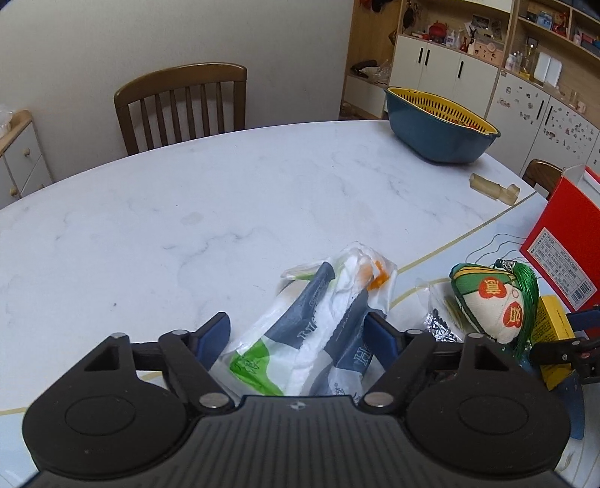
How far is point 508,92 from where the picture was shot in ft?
4.210

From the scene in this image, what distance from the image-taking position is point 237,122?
936 millimetres

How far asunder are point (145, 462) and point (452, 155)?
1.462ft

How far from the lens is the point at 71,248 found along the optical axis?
210mm

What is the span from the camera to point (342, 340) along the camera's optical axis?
125 mm

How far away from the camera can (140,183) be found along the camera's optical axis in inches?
11.25

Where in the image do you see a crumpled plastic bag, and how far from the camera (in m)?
[318, 318], 0.124 m

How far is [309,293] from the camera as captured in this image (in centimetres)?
12.5

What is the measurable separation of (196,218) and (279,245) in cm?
8.5

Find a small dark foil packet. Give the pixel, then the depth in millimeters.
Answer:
(438,326), 155 millimeters

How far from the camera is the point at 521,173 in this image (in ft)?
4.758

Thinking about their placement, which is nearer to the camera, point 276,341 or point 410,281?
point 276,341

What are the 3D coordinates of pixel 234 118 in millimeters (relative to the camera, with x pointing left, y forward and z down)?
(229, 928, -478)

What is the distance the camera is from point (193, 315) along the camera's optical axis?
0.182 m

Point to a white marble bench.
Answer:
(187, 195)

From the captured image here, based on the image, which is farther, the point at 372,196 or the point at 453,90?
the point at 453,90

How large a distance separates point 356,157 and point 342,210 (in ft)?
0.402

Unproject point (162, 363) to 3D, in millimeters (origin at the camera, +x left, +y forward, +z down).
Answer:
(47, 85, 40)

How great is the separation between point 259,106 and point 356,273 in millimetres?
1097

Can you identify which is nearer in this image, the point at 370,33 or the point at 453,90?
the point at 453,90
